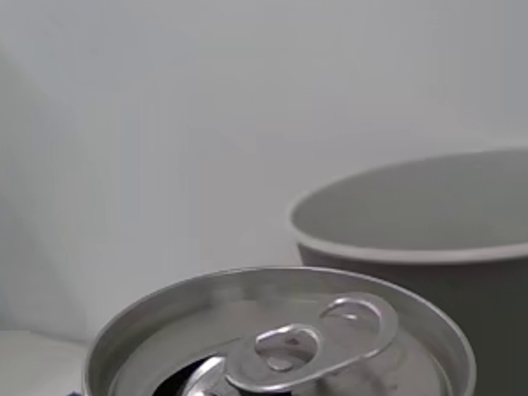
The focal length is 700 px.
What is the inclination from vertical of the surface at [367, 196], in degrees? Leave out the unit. 23
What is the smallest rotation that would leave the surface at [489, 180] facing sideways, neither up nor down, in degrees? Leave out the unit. 14
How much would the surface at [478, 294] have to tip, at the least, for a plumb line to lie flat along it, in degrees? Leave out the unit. 10
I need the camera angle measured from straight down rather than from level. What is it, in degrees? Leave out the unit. 76
